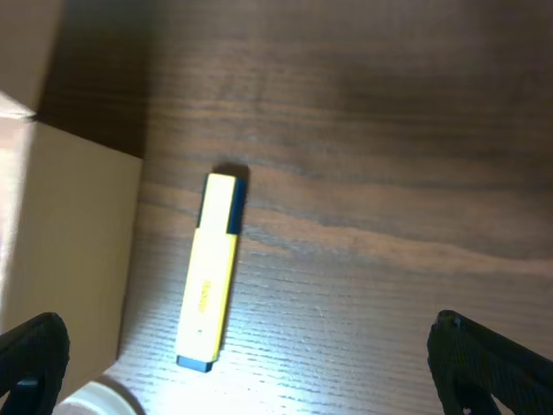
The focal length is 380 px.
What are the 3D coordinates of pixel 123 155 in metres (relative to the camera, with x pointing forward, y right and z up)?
(0.206, -0.087, 0.030)

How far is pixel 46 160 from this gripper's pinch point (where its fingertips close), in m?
0.115

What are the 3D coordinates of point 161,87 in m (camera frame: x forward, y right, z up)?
(0.235, -0.074, 0.078)

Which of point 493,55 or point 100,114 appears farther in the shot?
point 100,114

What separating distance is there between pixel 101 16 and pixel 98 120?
7.1 centimetres

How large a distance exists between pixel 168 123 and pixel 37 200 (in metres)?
0.107

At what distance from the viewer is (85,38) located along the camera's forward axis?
9.53 inches

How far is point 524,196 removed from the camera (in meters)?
0.210

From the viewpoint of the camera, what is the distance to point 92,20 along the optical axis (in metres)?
0.242

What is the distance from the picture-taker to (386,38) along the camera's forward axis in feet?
0.723

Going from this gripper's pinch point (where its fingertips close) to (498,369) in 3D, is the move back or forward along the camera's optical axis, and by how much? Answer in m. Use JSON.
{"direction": "back", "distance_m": 0.020}

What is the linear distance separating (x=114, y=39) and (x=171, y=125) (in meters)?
0.072

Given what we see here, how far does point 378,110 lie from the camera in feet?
0.721

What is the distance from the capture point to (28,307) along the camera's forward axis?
0.482ft

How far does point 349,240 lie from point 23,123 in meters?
0.171

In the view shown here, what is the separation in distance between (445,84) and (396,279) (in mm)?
112

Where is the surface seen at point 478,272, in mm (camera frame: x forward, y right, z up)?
(211, 109, -35)

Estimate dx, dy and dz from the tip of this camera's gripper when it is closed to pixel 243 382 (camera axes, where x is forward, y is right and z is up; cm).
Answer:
(12.9, -1.2, -7.1)

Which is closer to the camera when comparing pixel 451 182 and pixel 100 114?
pixel 451 182

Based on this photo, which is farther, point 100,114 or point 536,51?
point 100,114

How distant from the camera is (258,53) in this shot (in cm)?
22.9

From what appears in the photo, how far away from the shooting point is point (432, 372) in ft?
0.324

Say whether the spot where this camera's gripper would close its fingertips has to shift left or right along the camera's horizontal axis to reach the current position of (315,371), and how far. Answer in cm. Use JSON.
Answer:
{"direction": "right", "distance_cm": 3.0}

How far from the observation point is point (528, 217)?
0.687ft

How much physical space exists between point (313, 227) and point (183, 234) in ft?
0.264
